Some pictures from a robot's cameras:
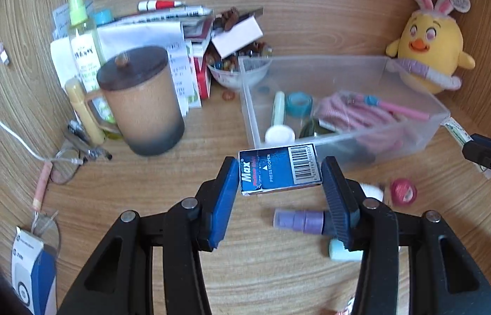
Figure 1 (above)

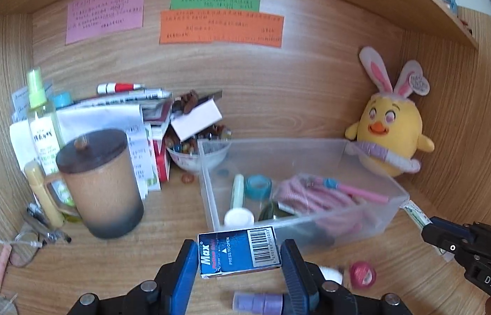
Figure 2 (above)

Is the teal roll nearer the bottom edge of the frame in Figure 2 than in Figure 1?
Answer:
yes
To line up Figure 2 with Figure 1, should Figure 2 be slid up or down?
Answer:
up
